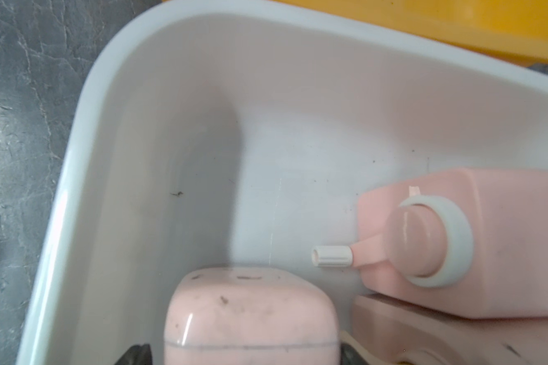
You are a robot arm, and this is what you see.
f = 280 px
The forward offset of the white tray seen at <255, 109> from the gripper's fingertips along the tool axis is 0.09 m.
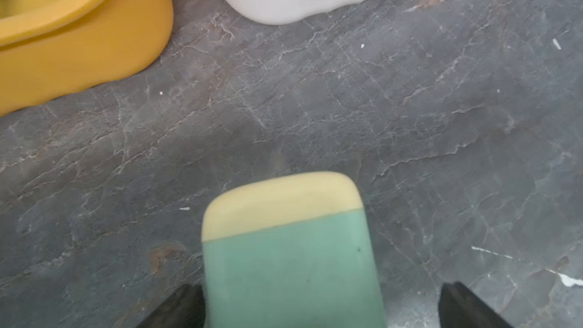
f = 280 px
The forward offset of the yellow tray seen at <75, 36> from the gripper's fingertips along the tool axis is 0.07 m.
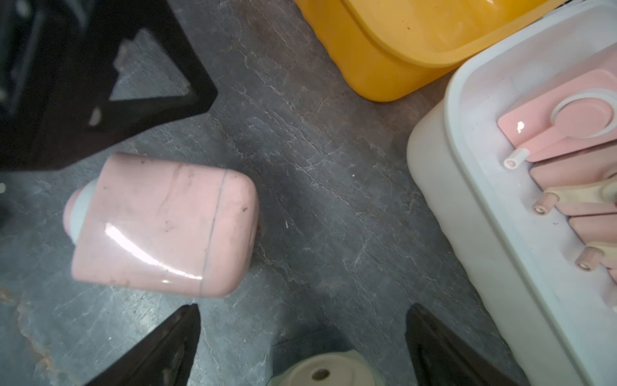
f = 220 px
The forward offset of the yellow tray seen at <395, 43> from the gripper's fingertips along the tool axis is 0.10 m.
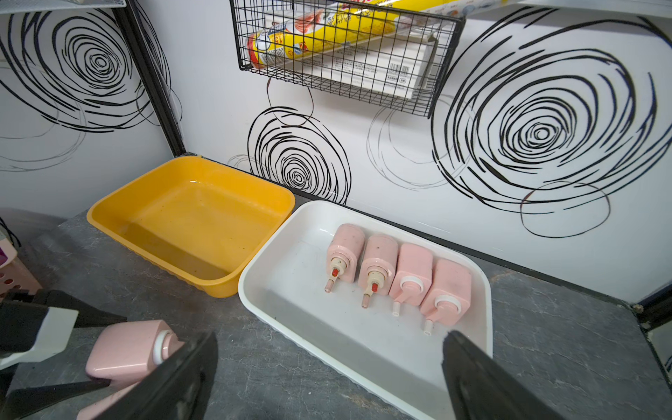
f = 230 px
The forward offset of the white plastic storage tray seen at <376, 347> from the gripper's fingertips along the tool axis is 0.17 m.
